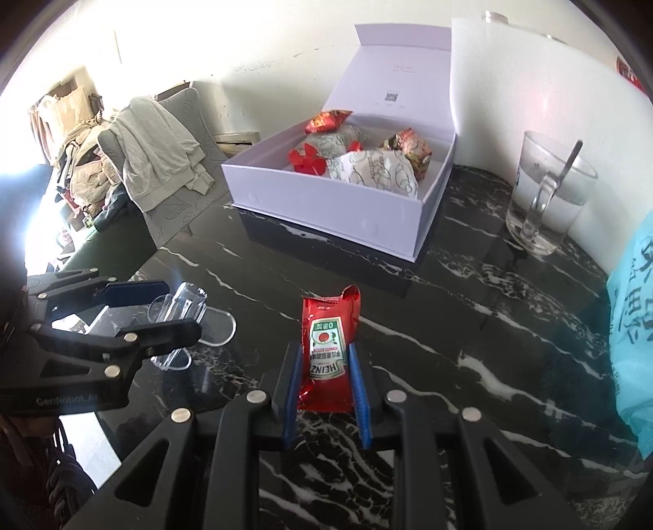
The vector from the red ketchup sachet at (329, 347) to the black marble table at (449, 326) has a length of 3.8 inches.
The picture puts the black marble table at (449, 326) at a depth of 6.5 inches.
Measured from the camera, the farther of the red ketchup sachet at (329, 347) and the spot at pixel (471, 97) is the spot at pixel (471, 97).
